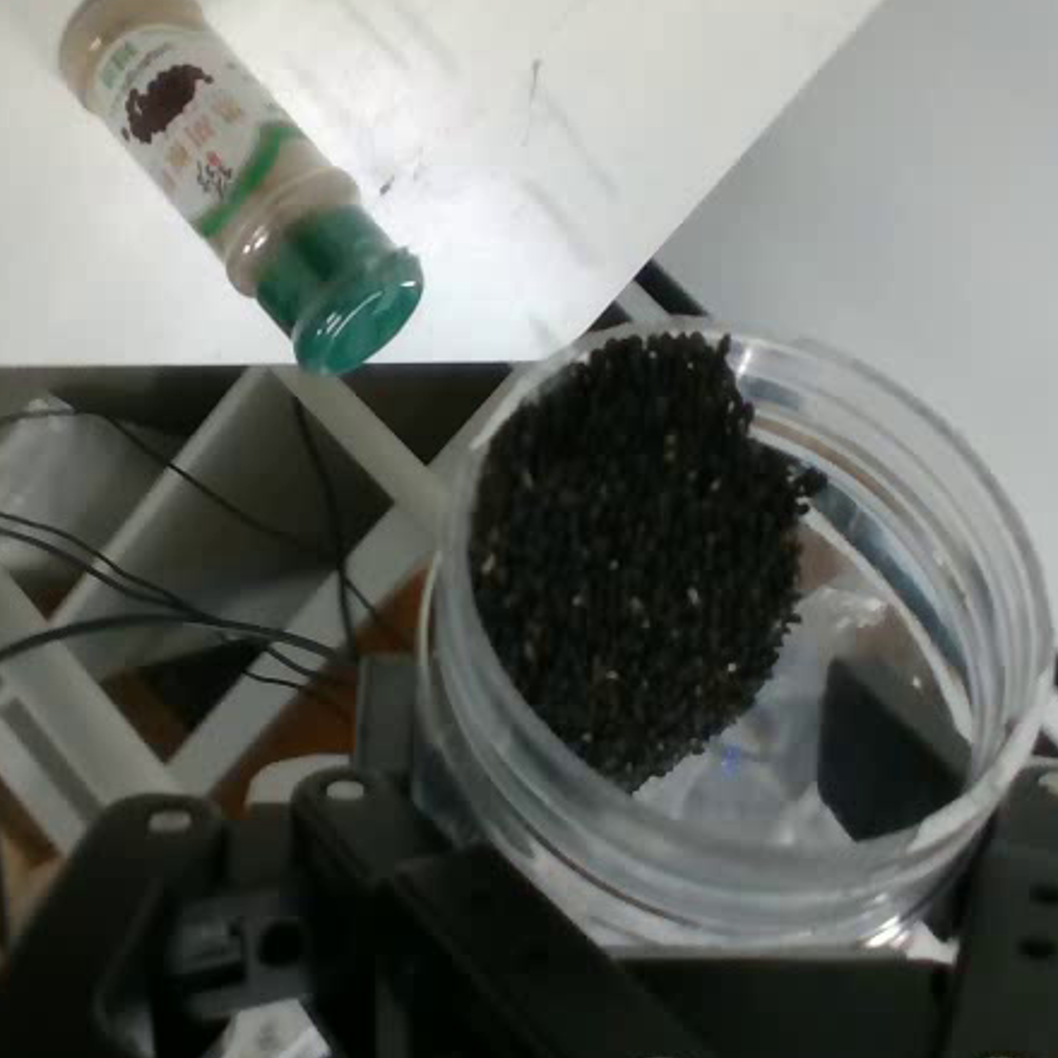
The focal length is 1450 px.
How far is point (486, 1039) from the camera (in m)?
0.104
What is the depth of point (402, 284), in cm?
33.3
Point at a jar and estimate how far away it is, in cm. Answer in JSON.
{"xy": [280, 215], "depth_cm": 33.3}
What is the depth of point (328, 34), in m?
0.425
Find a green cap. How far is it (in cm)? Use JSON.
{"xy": [337, 287], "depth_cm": 32.7}
